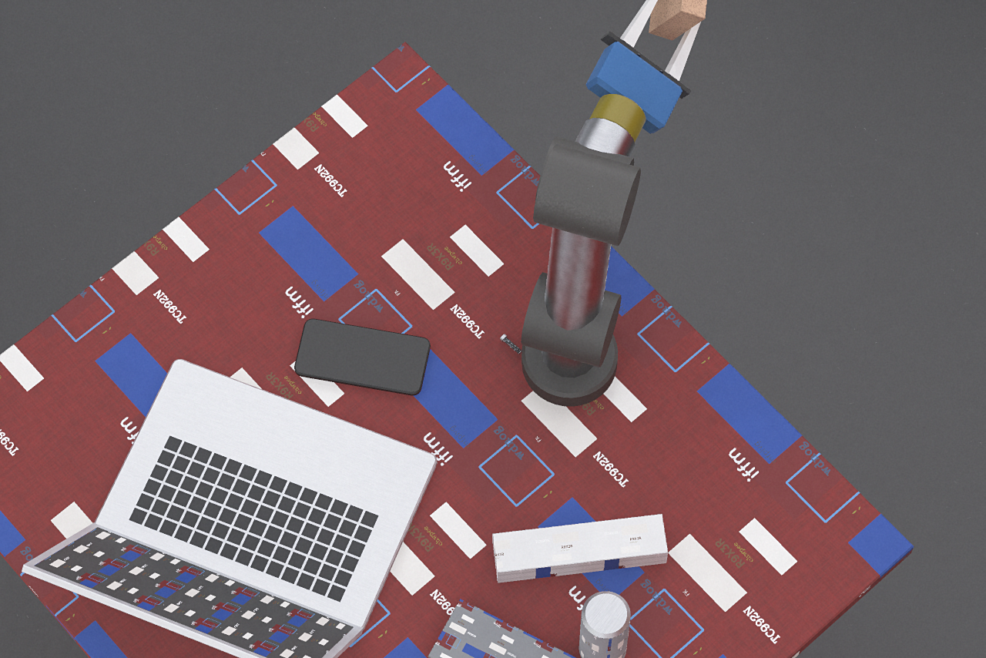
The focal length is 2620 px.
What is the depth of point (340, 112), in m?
3.213
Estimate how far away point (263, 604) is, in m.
2.908
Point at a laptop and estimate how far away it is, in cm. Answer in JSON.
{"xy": [246, 521], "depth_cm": 298.9}
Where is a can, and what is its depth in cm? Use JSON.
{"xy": [604, 626], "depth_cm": 281.0}
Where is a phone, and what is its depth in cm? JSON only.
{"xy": [362, 357], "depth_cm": 307.4}
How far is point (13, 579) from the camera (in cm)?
380.1
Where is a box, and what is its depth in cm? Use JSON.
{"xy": [580, 548], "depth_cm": 294.5}
